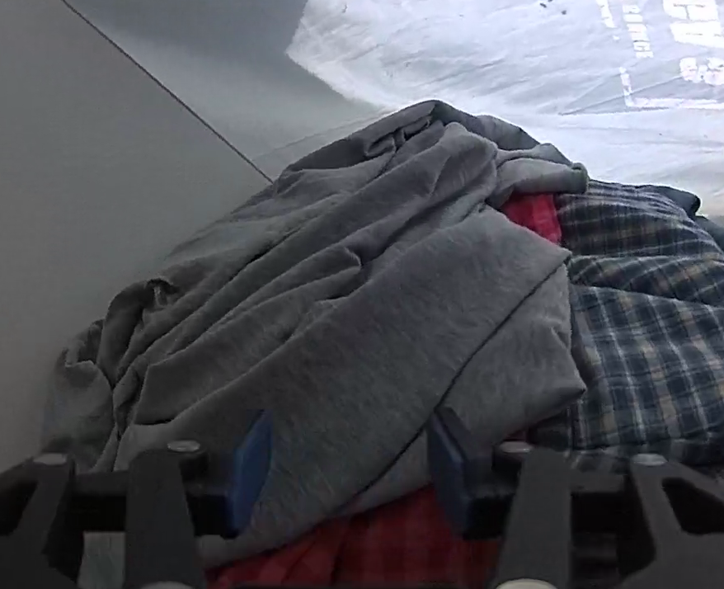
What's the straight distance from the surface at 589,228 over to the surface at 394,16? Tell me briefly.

Around 0.217 m.

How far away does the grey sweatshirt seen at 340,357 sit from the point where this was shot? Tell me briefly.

Roughly 0.183 m from the viewpoint.

